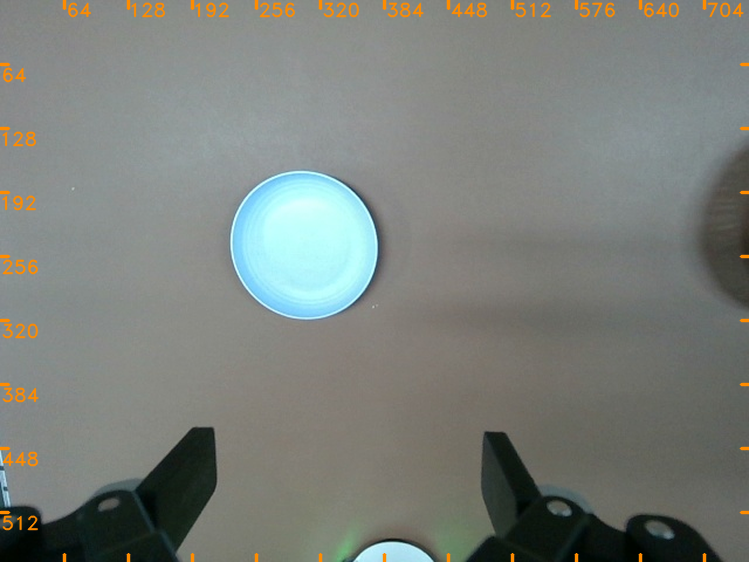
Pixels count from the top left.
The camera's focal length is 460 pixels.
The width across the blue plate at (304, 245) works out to 20.1 centimetres.
